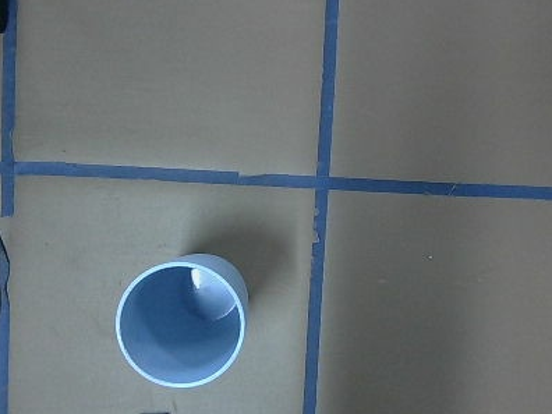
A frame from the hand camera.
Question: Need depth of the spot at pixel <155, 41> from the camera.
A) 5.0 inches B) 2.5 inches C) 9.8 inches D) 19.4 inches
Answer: D

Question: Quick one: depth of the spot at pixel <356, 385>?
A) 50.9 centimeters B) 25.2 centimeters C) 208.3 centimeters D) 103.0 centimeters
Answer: A

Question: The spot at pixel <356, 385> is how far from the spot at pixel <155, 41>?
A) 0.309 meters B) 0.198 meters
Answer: A

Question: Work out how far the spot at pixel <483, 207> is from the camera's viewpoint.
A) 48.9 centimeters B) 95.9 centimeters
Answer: A

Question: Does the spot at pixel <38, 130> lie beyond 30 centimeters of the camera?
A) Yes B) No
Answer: A

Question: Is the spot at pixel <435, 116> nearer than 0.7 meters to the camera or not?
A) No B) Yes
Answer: B

